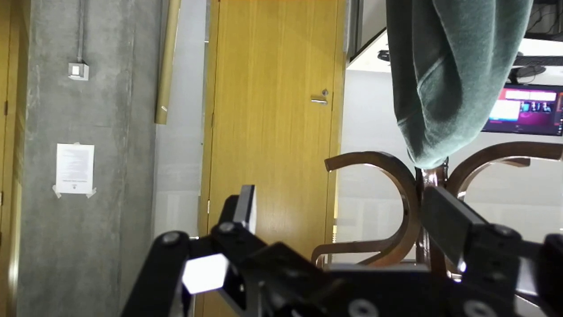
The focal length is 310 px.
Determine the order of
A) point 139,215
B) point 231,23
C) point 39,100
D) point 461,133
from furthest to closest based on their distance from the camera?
point 231,23 > point 139,215 > point 39,100 > point 461,133

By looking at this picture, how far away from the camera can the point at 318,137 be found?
95.07 inches

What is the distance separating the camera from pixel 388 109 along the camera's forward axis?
2.55 meters

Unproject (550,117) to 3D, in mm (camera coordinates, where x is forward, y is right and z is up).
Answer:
(2253, 1964, 300)

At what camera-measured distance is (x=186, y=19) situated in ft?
7.81

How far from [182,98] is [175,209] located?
881 mm

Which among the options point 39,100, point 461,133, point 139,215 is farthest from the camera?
point 139,215

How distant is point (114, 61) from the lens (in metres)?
1.84

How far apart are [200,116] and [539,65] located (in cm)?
242.9

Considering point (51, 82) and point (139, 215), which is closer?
point (51, 82)

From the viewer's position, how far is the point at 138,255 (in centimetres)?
215.1

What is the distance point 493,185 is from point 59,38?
3372 mm

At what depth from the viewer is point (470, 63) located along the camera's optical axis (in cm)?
21.9

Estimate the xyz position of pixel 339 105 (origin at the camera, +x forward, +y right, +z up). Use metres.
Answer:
(2.432, 0.464, 0.423)

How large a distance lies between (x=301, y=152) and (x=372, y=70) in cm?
84.1

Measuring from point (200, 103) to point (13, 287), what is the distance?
6.301ft

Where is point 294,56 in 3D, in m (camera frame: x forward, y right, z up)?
(2.389, 0.101, 0.797)

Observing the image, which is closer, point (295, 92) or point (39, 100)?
point (39, 100)

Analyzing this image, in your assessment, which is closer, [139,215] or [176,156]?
[139,215]

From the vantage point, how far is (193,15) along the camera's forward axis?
238.3 centimetres

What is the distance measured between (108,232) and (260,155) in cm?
114.0

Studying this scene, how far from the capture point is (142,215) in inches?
86.27

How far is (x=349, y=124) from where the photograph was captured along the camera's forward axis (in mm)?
2522
